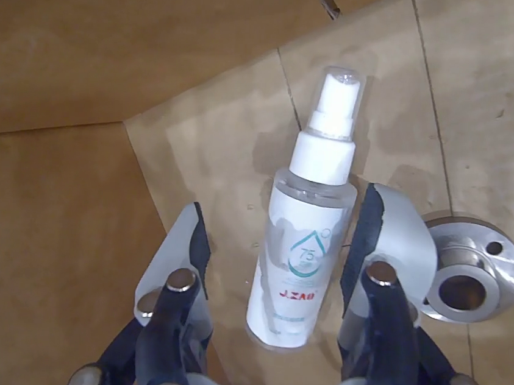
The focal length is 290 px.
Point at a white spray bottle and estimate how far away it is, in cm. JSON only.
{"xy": [313, 198], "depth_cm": 11.4}
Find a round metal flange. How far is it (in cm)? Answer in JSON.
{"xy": [481, 269], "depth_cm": 11.9}
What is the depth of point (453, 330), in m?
0.15
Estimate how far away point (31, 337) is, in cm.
12.4
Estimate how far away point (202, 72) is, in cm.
14.4
